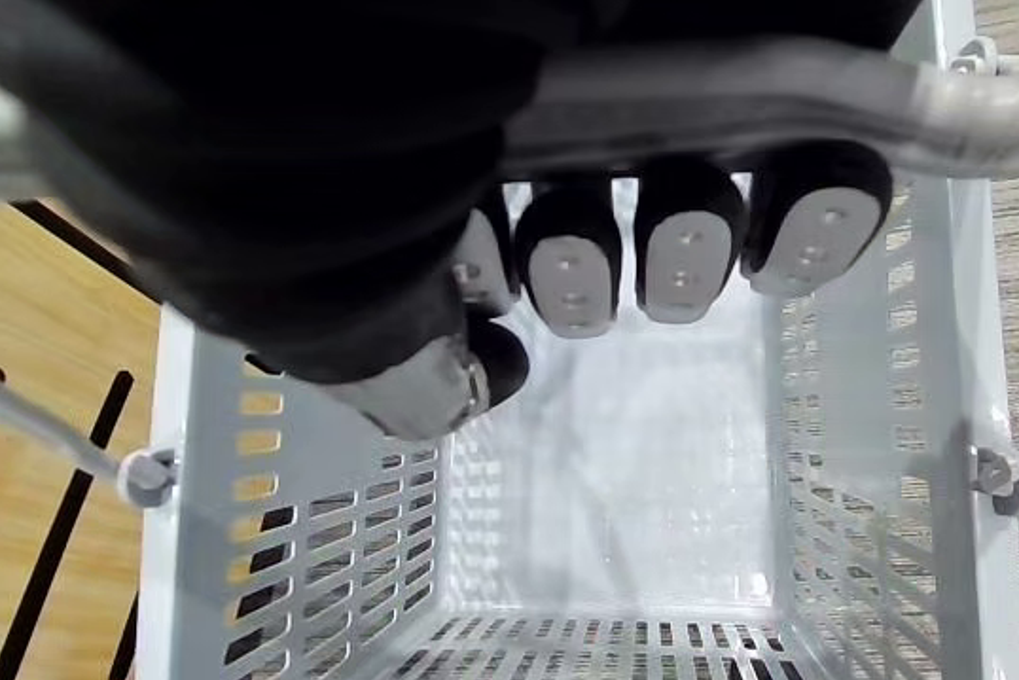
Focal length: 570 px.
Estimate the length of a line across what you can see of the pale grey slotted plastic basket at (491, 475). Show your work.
Actual size: about 23.6 cm
Edges: (180, 475), (972, 475)
Size in pixels = 972 - 180 = 792 px
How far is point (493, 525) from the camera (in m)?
0.361
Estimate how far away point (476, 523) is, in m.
0.363
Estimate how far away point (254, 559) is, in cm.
22.4
